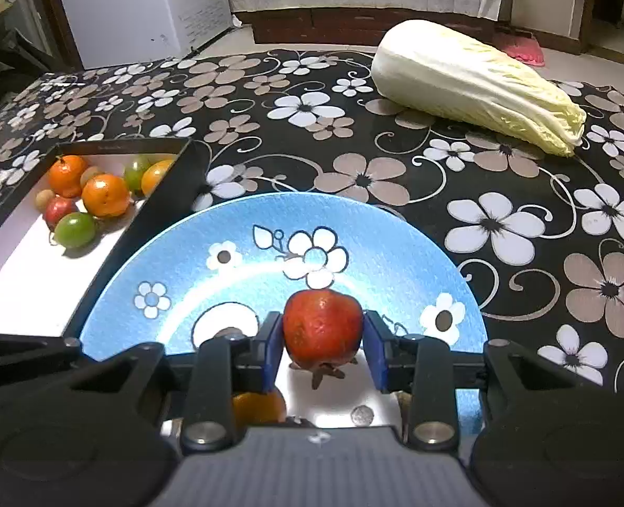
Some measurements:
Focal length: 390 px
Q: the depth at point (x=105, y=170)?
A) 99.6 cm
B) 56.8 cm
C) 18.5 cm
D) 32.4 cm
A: D
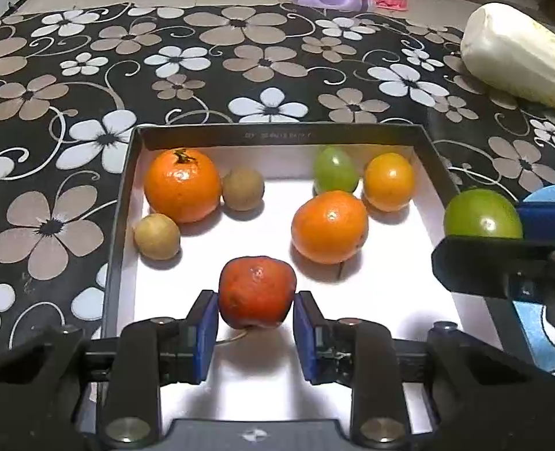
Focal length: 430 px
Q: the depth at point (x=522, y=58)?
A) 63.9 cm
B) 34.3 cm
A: B
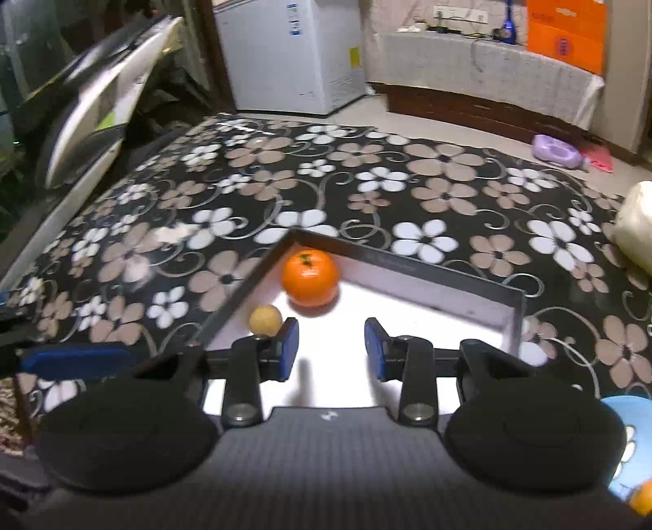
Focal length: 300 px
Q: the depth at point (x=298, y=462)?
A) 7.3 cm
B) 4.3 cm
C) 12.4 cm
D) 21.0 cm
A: B
